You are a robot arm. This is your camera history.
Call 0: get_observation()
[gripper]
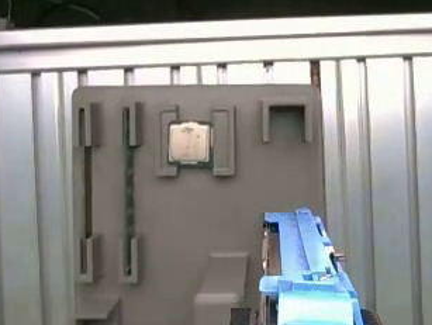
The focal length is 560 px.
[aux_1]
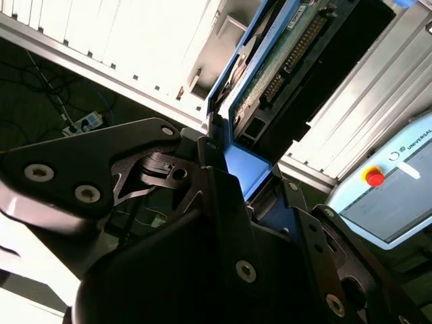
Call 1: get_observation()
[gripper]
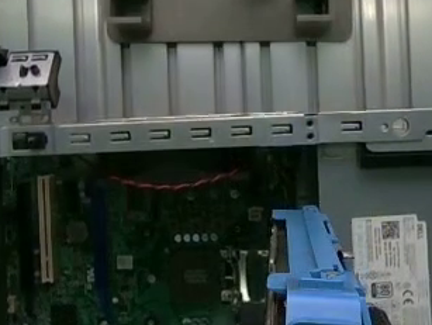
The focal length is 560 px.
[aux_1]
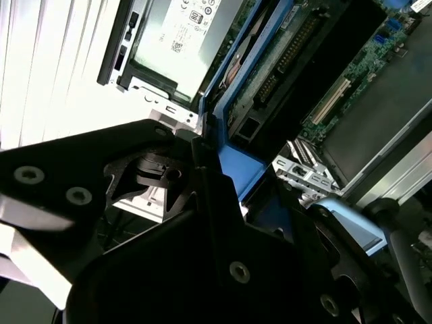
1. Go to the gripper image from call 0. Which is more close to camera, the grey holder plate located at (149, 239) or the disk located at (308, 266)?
The disk.
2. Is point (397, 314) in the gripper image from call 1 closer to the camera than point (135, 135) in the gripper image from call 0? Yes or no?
Yes.
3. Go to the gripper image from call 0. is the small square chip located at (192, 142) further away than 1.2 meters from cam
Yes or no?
No.
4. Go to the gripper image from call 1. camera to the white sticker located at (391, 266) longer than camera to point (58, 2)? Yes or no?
No.
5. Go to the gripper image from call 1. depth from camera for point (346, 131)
0.297 meters.
